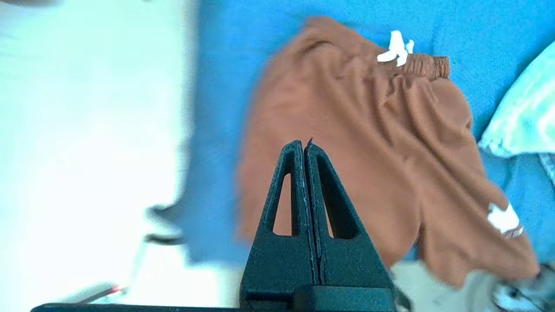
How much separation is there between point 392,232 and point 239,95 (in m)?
0.328

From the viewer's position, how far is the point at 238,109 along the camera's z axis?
1.357 ft

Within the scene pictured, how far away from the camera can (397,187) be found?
0.449 m

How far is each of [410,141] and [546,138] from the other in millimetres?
242

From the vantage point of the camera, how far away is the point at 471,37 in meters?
0.475

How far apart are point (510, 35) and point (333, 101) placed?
358mm

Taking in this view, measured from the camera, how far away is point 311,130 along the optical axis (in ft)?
1.385

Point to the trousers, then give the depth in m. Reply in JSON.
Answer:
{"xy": [390, 129], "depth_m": 0.437}

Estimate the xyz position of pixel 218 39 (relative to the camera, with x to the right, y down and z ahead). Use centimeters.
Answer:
(-8.3, -17.3, 40.2)

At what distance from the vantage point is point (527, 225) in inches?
20.09

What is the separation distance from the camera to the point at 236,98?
41.2 cm

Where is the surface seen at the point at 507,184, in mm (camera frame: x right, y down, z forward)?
(412, 44, 494)

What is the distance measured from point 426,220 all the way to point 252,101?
1.157 feet

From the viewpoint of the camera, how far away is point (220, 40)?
1.319ft

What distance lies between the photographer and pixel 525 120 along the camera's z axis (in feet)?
1.557
